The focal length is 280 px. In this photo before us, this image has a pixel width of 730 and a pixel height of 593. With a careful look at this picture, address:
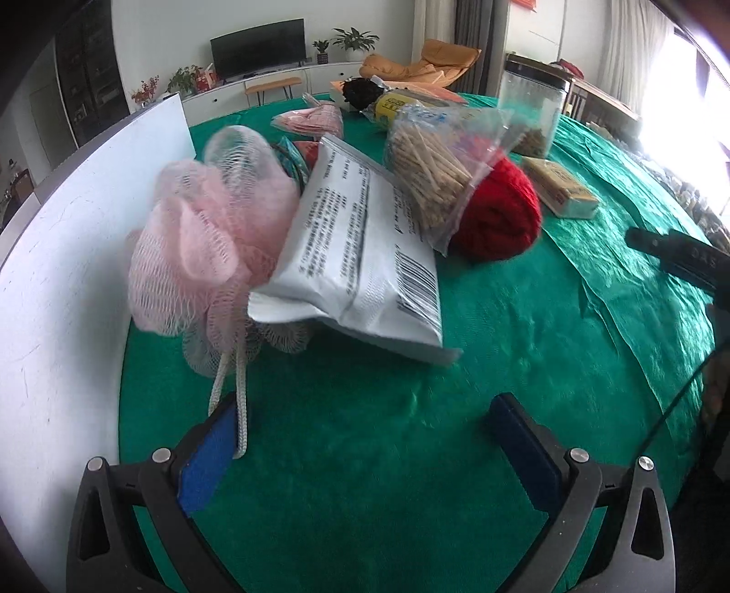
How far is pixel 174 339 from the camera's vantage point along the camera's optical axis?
12.8 centimetres

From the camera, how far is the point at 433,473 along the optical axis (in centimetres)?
9.4

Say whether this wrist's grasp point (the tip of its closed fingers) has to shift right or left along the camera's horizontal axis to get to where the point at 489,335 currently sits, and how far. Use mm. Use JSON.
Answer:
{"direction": "right", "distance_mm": 59}

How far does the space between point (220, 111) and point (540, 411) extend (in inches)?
115.54

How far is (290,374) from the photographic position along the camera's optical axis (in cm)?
11.8

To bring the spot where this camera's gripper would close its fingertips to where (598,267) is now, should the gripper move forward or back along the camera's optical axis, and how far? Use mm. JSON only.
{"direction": "forward", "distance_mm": 30}

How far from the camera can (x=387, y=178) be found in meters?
0.14

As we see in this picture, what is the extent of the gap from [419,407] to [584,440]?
0.09 metres

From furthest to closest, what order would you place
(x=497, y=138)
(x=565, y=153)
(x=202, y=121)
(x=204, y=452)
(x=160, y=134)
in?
(x=202, y=121) > (x=565, y=153) > (x=160, y=134) > (x=497, y=138) > (x=204, y=452)

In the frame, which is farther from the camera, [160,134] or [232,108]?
[232,108]

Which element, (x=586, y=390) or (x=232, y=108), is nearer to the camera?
(x=586, y=390)

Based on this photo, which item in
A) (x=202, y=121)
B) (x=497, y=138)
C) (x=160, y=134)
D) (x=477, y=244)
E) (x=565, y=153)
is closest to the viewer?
(x=497, y=138)

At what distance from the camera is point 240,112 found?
39.3cm

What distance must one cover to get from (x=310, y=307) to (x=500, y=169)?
0.386 feet

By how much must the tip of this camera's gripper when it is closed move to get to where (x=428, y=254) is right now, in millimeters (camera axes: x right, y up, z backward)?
(29, 64, -1)

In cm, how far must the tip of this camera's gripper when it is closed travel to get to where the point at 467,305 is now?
6.5

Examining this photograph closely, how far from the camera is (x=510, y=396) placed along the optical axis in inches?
3.87

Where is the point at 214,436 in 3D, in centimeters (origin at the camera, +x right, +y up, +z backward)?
(-5.2, -4.1, -7.7)

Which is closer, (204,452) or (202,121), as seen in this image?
(204,452)

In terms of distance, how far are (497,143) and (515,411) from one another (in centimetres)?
11.0

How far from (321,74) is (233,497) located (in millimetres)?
2872

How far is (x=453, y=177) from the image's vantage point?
0.12 m

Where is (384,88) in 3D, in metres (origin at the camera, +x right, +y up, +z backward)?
(0.020, 0.299, -0.285)

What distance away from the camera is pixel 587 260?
0.16 m

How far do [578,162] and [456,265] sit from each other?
345 millimetres

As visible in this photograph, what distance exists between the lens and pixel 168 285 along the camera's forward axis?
74 mm

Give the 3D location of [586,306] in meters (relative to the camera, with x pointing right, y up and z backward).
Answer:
(0.137, 0.005, -0.139)
